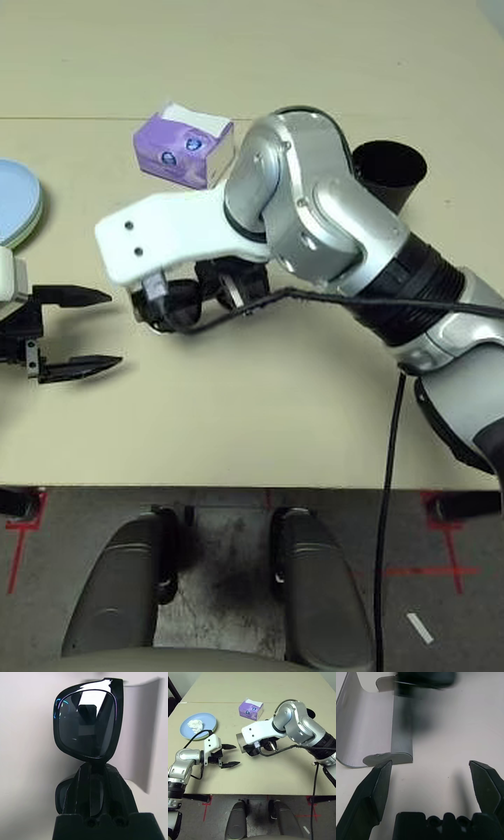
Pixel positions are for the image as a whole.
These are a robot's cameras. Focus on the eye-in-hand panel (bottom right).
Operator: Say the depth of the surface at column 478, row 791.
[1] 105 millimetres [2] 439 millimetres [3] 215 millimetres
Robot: [1] 105 millimetres
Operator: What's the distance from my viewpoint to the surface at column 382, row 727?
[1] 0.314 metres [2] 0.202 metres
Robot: [2] 0.202 metres
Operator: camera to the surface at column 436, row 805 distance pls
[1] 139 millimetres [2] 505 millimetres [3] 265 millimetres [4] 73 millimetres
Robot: [1] 139 millimetres
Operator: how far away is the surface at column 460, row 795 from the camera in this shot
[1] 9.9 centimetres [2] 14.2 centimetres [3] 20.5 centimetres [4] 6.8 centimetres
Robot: [2] 14.2 centimetres
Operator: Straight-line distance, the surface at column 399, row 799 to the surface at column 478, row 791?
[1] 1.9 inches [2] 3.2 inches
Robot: [2] 3.2 inches
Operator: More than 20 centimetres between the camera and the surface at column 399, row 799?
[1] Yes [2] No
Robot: [2] No
